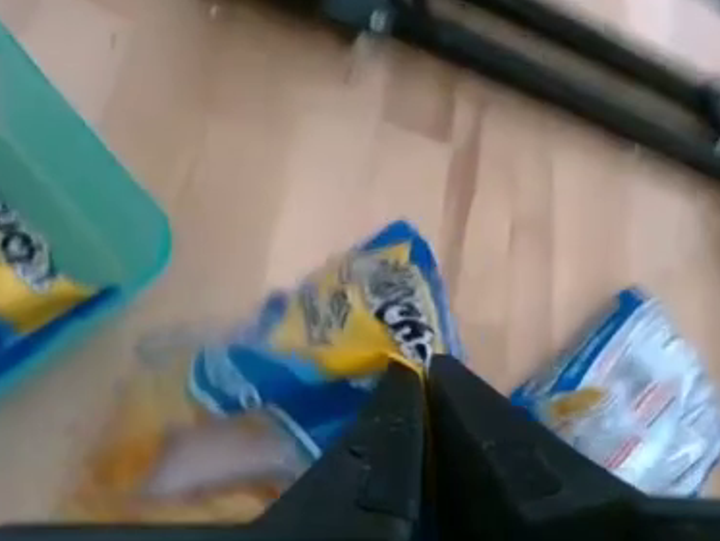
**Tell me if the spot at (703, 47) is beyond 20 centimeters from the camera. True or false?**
True.

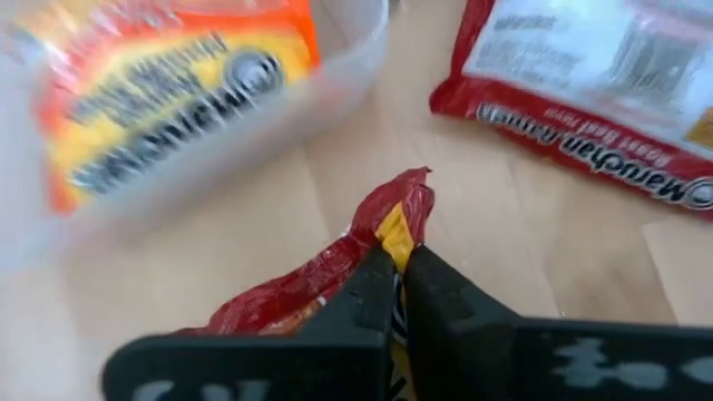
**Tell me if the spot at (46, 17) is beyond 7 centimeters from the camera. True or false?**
True.

